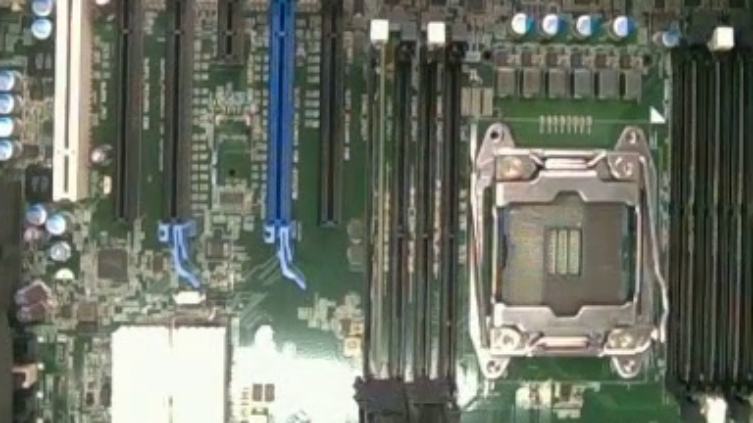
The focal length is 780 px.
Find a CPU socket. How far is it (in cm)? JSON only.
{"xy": [565, 235], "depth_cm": 31.6}
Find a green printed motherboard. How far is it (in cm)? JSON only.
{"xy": [334, 143], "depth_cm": 31.6}
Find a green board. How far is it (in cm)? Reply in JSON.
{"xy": [559, 414], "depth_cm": 31.8}
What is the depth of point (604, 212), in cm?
31.7
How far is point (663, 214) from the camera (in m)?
0.32
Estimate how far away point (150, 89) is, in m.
0.32
